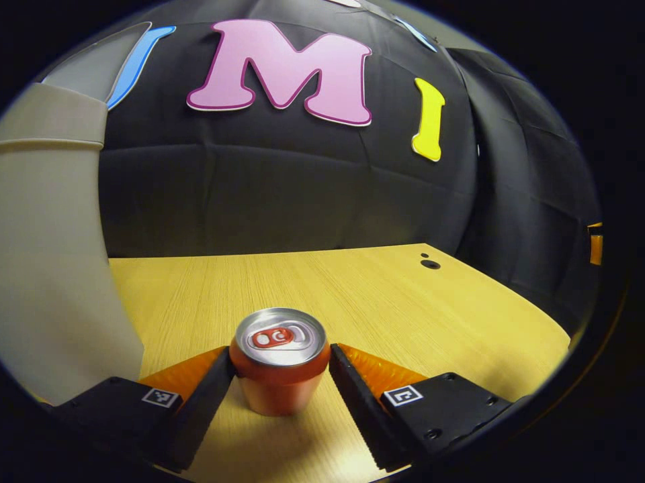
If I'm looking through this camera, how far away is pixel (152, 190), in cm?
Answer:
29.9
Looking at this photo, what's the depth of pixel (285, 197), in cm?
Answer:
42.8
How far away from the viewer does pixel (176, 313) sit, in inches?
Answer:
9.6
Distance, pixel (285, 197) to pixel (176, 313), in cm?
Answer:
32.1
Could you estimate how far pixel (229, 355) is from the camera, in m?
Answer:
0.113
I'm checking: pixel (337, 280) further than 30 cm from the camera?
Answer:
yes
